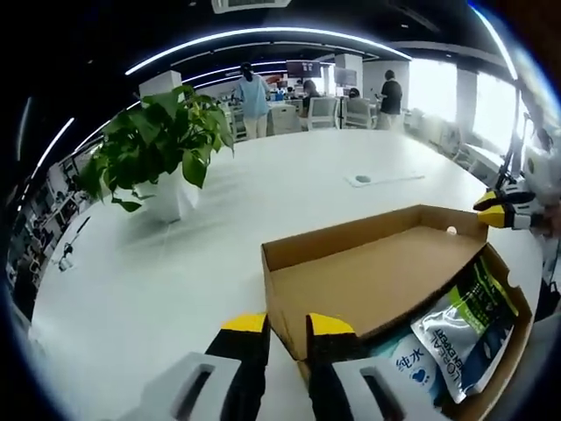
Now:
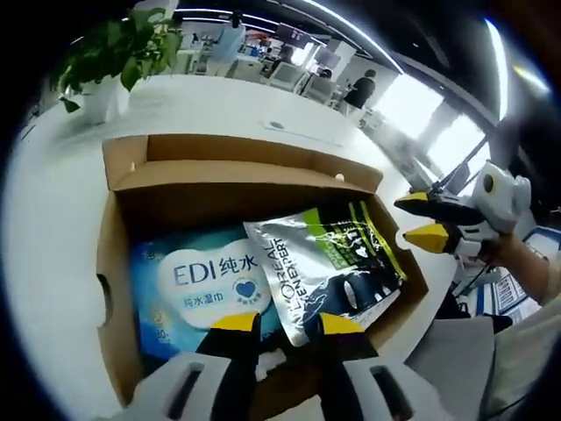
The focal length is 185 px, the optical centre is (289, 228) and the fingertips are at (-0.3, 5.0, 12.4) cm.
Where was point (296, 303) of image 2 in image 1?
[456, 374]
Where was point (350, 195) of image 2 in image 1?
[474, 257]
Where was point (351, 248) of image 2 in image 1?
[483, 308]
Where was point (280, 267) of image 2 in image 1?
[443, 351]
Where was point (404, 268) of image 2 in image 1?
[516, 304]
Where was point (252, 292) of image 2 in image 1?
[423, 376]
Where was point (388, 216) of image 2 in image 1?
[499, 259]
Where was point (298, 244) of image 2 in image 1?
[451, 326]
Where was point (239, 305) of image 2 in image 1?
[415, 389]
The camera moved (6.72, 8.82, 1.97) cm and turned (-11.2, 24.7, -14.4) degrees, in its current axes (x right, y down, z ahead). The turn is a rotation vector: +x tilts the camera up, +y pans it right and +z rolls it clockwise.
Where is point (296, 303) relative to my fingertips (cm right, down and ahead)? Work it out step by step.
Same point in image 1: (456, 374)
Lens distortion: too large to triangulate
Depth ≈ 13.1 cm
Right of the camera ≈ 0.5 cm
Down from the camera ≈ 5.6 cm
From the fingertips = (right, down, depth) - fingertips = (0.5, 5.6, 13.1) - (-0.3, 5.0, 12.4) = (0.8, 0.6, 0.7) cm
Would the fingertips close on that exact spot? maybe
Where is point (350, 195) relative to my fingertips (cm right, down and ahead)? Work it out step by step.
Same point in image 1: (474, 257)
Lens distortion: too large to triangulate
Depth ≈ 21.5 cm
Right of the camera ≈ 7.5 cm
Down from the camera ≈ -4.1 cm
From the fingertips = (right, down, depth) - fingertips = (7.5, -4.1, 21.5) - (-0.3, 5.0, 12.4) = (7.8, -9.1, 9.1) cm
Would the fingertips close on that exact spot? no
